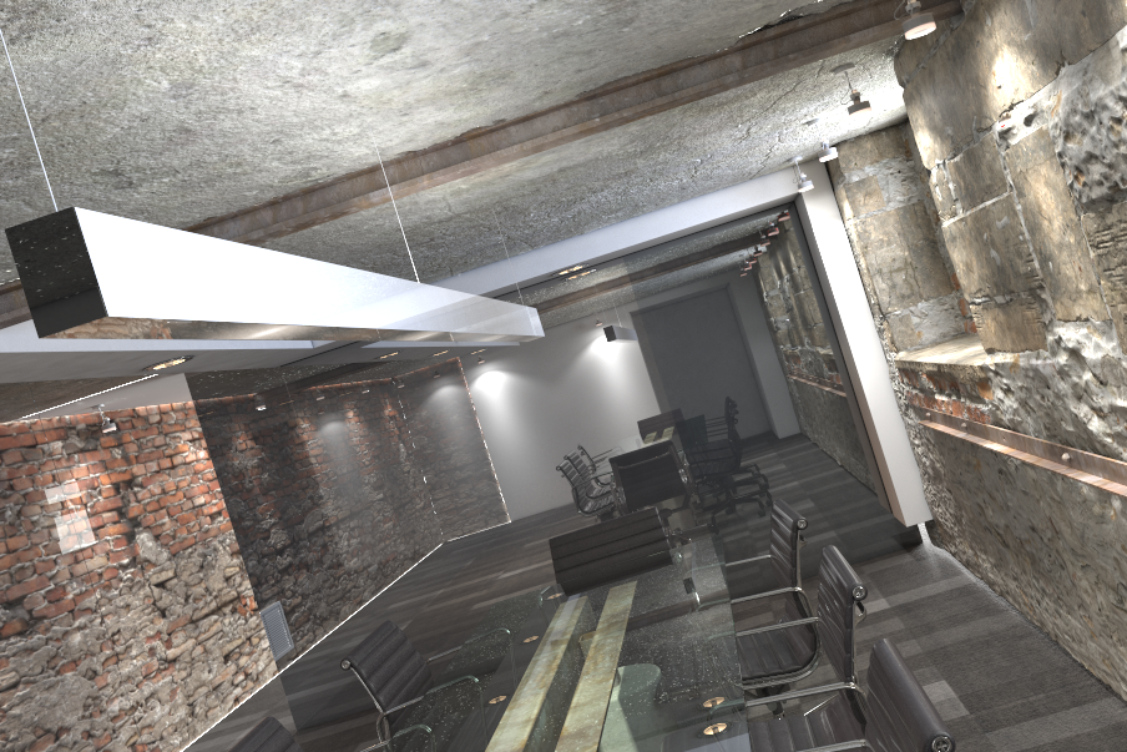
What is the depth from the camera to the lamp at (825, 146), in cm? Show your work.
Opposite edges: (815, 117), (829, 160)
Physical size parallel to the image plane: about 18.7 cm
Apparent size = sqrt((829 - 815)^2 + (160 - 117)^2) = 45 px
Focal length: about 1110 px
Distance from the camera = focal length * physical size / apparent size = 1110 * 18.7 / 45 = 461.3 cm
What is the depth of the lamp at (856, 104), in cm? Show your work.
Opposite edges: (842, 64), (865, 122)
Physical size parallel to the image plane: about 20.8 cm
Apparent size = sqrt((865 - 842)^2 + (122 - 64)^2) = 62 px
Distance from the camera = focal length * physical size / apparent size = 1110 * 20.8 / 62 = 372.4 cm
